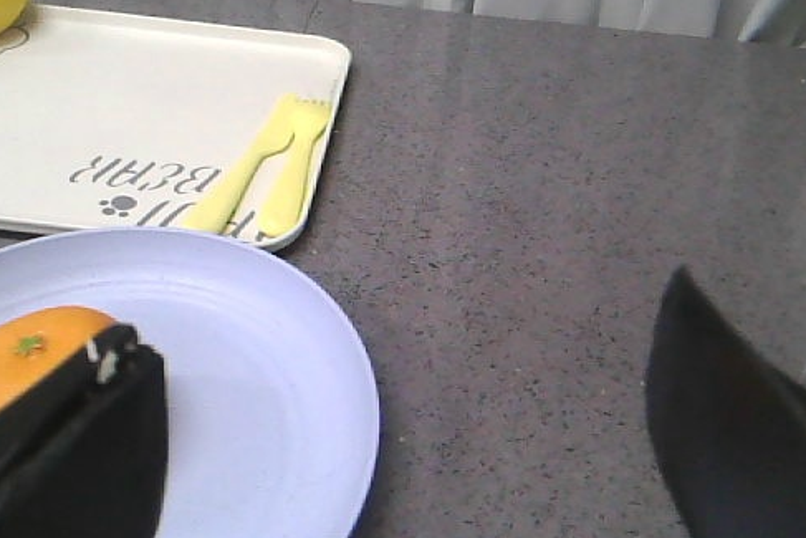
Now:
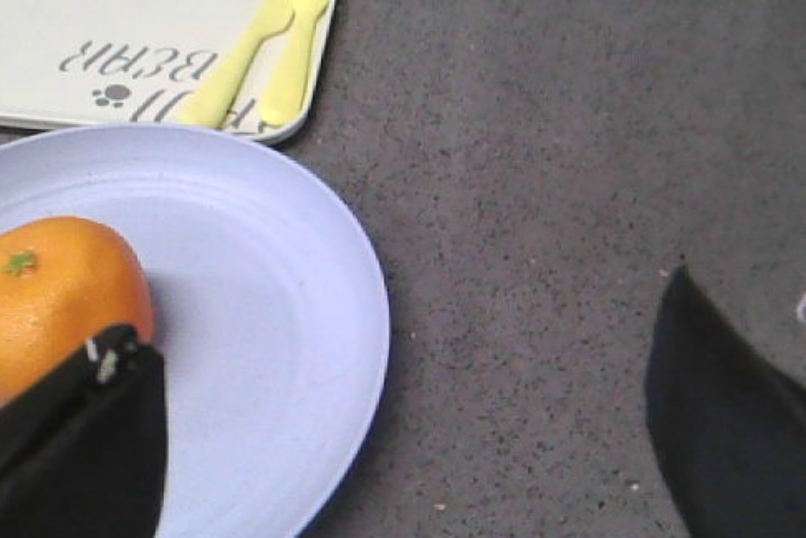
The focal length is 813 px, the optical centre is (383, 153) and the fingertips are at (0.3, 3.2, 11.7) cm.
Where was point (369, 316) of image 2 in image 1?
[359, 415]
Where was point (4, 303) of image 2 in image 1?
[10, 381]
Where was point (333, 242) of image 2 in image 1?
[325, 343]
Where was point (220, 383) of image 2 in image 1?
[211, 479]
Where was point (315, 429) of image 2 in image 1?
[302, 527]
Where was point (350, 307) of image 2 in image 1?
[340, 406]
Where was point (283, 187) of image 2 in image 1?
[278, 290]
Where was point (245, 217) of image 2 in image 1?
[241, 319]
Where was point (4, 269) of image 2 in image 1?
[12, 350]
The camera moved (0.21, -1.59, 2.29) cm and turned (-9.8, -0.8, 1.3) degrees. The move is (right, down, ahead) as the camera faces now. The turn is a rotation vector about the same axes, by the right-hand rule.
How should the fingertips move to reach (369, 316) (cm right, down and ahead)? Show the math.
Match in image 1: (359, 415)
Lens distortion: small
With the camera's turn undone = (359, 415) rotated by (9.8, 0.8, -1.3) degrees = (375, 268)
Shift in y = 268 - 316 = -48 px
Pixels from centre = 268 - 153 = 115 px
Depth = (focal length * move down - pixels from centre * move ahead) / shift = (813 * (-1.59) - 115 * 2.29) / (-48) = (-1292.67 - 263.35) / (-48) = -1556.02 / (-48) = 32.4 cm
Right of the camera = (x - centre x) * depth / focal length = (369 - 383) * 32.4 / 813 = -0.6 cm
Down from the camera = (y - centre y) * depth / focal length = (316 - 153) * 32.4 / 813 = 6.5 cm
Offset = (right, down, depth) - fingertips = (-0.6, 6.5, 32.4) - (0.3, 3.2, 11.7) = (-0.9, 3.3, 20.7) cm
Is that point where the fingertips would close? no
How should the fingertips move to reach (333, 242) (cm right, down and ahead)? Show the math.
Match in image 1: (325, 343)
Lens distortion: small
With the camera's turn undone = (325, 343) rotated by (9.8, 0.8, -1.3) degrees = (340, 202)
Shift in y = 202 - 242 = -40 px
Pixels from centre = 202 - 153 = 49 px
Depth = (focal length * move down - pixels from centre * move ahead) / shift = (813 * (-1.59) - 49 * 2.29) / (-40) = (-1292.67 - 112.21) / (-40) = -1404.88 / (-40) = 35.1 cm
Right of the camera = (x - centre x) * depth / focal length = (333 - 383) * 35.1 / 813 = -2.2 cm
Down from the camera = (y - centre y) * depth / focal length = (242 - 153) * 35.1 / 813 = 3.8 cm
Offset = (right, down, depth) - fingertips = (-2.2, 3.8, 35.1) - (0.3, 3.2, 11.7) = (-2.5, 0.6, 23.4) cm
Is that point where the fingertips would close? no
